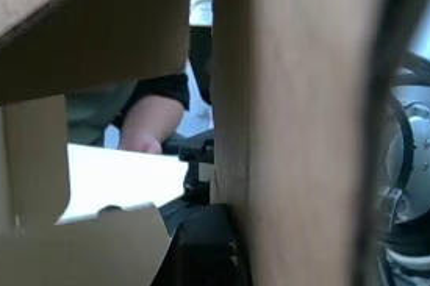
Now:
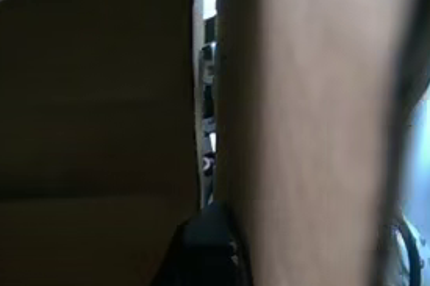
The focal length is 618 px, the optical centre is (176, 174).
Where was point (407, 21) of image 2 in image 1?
on the gripper
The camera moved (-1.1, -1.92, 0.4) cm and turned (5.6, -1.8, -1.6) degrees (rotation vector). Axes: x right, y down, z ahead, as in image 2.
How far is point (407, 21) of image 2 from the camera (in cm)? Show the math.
In image 1: it moves with the camera, so can't triangulate
Depth by eye ≈ 6.1 cm
